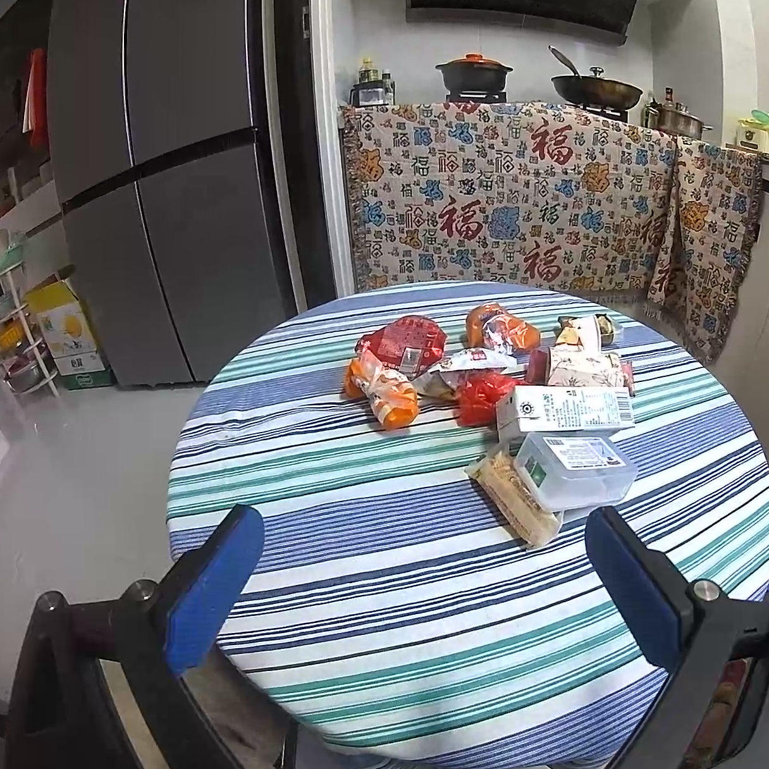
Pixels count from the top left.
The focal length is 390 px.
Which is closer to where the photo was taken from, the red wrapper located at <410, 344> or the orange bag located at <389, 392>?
orange bag
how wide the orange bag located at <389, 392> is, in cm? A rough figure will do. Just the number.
4
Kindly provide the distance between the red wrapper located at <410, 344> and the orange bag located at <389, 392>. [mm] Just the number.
81
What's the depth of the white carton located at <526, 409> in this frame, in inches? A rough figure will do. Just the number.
12
